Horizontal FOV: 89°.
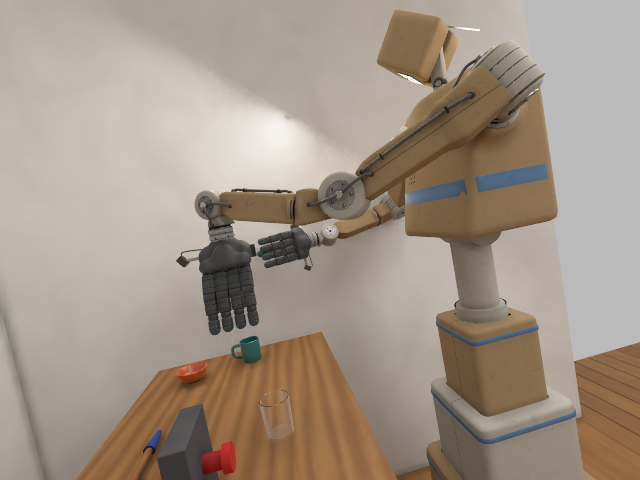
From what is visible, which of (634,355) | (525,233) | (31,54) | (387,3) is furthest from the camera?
(634,355)

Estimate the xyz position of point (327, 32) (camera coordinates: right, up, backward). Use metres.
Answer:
(0.032, 0.882, -1.386)

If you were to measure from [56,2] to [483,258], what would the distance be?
173.3 cm

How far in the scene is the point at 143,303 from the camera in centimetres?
131.0

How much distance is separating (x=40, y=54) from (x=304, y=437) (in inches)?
62.96

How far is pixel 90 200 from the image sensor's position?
1.267 metres

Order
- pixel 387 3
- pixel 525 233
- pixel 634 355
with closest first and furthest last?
pixel 387 3
pixel 525 233
pixel 634 355

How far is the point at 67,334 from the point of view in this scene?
4.169 ft

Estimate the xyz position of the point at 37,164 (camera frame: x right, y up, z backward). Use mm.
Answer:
(-1069, 286, -1234)

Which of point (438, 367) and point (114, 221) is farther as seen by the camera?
point (438, 367)

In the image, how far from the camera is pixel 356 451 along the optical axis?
631 mm

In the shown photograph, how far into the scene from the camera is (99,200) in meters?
1.272

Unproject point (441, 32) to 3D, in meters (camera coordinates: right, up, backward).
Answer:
(0.283, 0.483, -0.760)

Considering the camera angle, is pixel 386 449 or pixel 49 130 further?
pixel 386 449

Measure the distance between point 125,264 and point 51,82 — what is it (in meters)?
0.736

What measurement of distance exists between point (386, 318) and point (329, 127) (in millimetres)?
881

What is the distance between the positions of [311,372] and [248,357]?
269 mm

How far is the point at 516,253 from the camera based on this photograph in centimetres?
156.4

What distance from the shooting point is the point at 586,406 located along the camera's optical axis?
5.651 ft

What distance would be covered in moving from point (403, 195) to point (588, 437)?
1.462 m

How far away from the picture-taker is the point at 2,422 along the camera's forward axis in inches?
45.20

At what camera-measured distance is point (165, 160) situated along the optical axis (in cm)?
130.4

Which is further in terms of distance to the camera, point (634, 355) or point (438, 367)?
point (634, 355)
